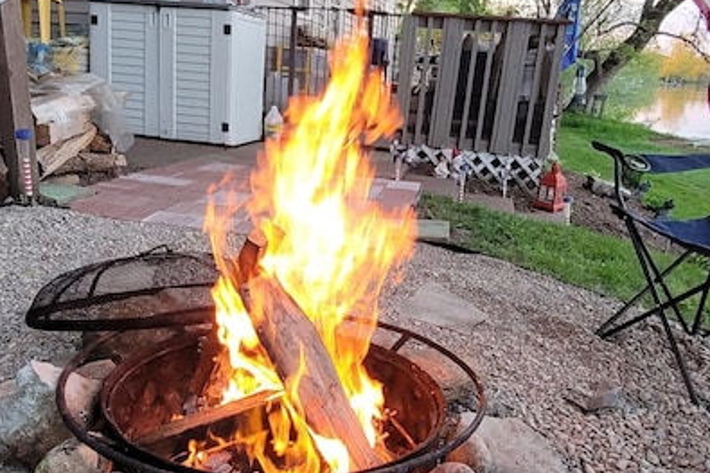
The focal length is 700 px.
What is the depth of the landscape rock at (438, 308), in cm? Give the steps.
Edges: (406, 298), (485, 321)
True size ≈ 35.8 cm
Apparent size = √((485 - 406)² + (321 - 298)²) = 82 px
Distance from the camera = focal length · true size / apparent size = 700 · 35.8 / 82 = 305.6 cm
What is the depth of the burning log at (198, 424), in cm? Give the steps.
Edges: (138, 446), (276, 392)
True size ≈ 35.4 cm
Apparent size = √((276 - 138)² + (446 - 392)²) = 148 px
Distance from the camera = focal length · true size / apparent size = 700 · 35.4 / 148 = 167.4 cm
